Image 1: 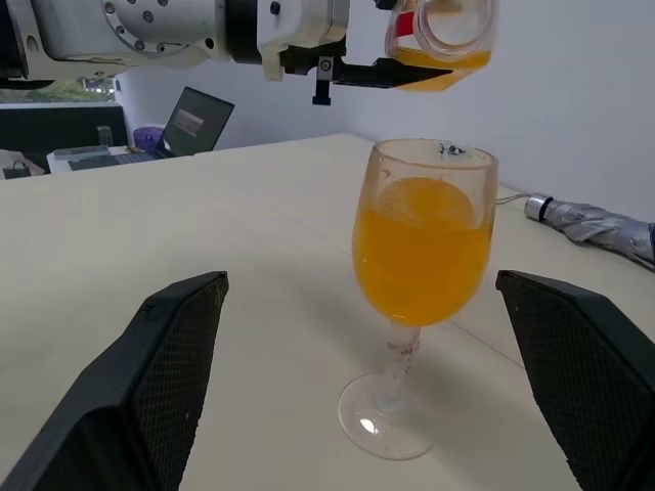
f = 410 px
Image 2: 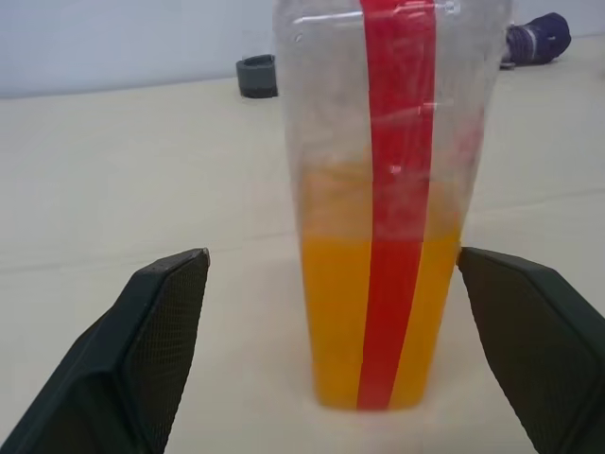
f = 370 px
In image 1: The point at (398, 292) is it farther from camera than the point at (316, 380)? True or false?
False.
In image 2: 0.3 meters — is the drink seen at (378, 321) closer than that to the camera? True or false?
True.
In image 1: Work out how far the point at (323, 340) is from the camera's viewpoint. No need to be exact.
About 0.32 meters.
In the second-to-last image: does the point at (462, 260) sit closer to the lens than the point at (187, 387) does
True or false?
False.
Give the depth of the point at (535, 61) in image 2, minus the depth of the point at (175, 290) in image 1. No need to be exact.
0.37 meters.
